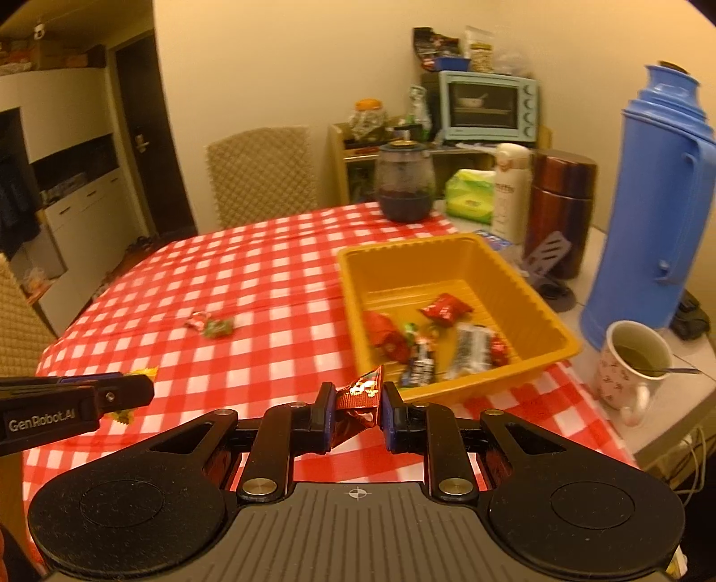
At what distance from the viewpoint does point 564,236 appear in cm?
44.3

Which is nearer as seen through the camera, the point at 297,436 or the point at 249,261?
the point at 297,436

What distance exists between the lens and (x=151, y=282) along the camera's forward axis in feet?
2.00

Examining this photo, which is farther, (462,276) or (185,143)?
(185,143)

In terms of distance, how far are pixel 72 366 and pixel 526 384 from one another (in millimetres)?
677

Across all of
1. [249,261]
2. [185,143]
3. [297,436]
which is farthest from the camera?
[185,143]

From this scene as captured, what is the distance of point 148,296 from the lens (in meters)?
0.57

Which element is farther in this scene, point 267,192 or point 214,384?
point 267,192

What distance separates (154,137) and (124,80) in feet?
2.49

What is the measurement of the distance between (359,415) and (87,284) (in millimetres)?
2770

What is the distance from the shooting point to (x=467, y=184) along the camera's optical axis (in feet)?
2.20

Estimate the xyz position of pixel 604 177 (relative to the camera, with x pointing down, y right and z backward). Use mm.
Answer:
(-471, 886, -882)

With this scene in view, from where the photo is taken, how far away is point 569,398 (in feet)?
0.97

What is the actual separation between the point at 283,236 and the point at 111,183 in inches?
108.45

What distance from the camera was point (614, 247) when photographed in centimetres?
30.4

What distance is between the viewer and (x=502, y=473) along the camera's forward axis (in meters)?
0.07

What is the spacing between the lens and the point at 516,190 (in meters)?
0.52

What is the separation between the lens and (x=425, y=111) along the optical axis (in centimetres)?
122.1

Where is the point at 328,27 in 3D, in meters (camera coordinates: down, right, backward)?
(-1.260, -0.124, -1.098)

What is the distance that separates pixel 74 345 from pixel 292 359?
44.1 centimetres

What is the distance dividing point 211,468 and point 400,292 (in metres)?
0.44

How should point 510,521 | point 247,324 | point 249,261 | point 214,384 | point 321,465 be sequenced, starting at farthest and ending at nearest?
point 249,261, point 247,324, point 214,384, point 321,465, point 510,521

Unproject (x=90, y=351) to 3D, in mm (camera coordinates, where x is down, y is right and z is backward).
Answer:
(72, -459, -440)
